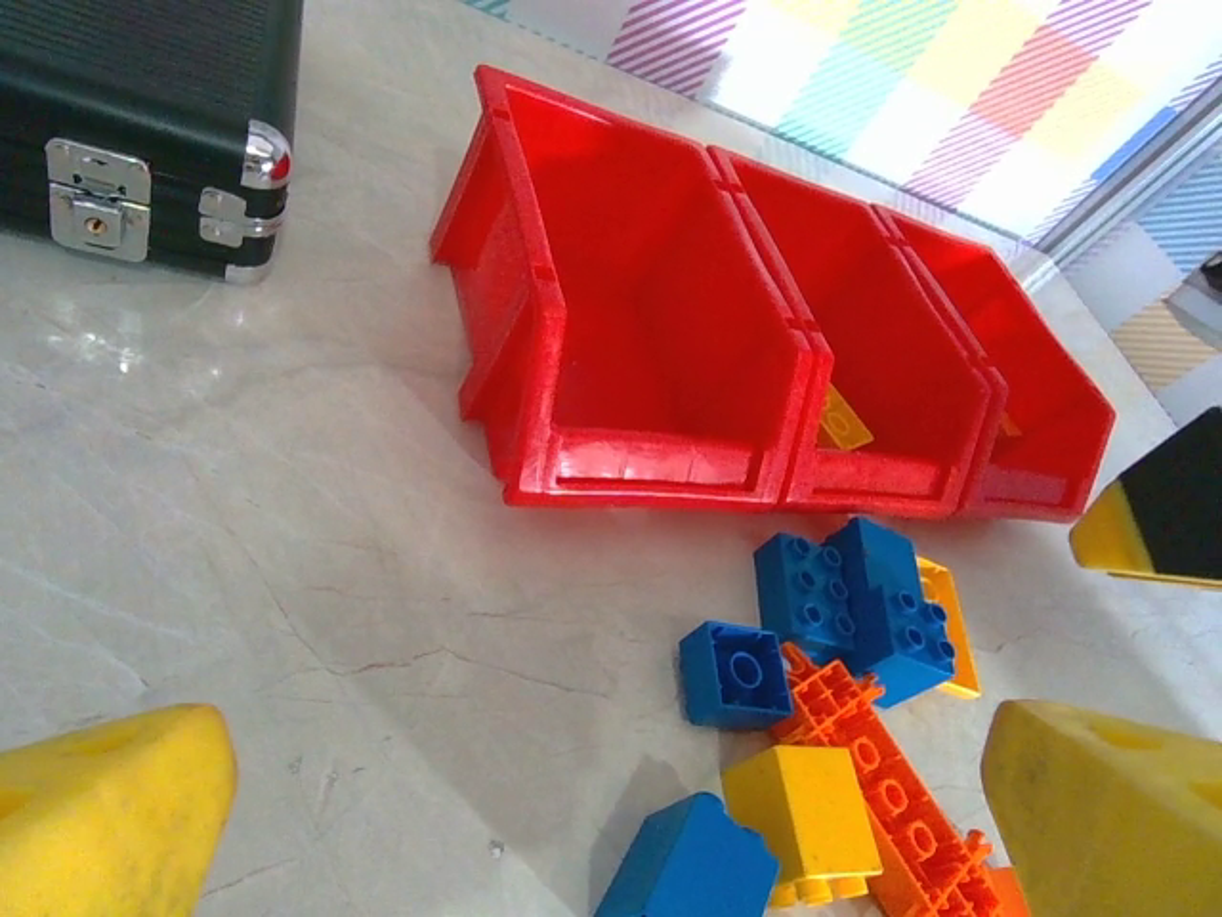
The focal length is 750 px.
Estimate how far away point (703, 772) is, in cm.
25.8
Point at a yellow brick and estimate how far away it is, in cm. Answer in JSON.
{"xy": [795, 793], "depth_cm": 23.2}
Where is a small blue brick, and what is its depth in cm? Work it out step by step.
Location: (732, 667)
Edge pixels: (680, 675), (785, 675)
Span in the image = 785 - 680 = 105 px
Physical span ≈ 3.8 cm
Distance from the camera = focal length * physical span / span in the image = 750 * 3.8 / 105 = 27.1 cm
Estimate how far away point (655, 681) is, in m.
0.271
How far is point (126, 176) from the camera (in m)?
0.230
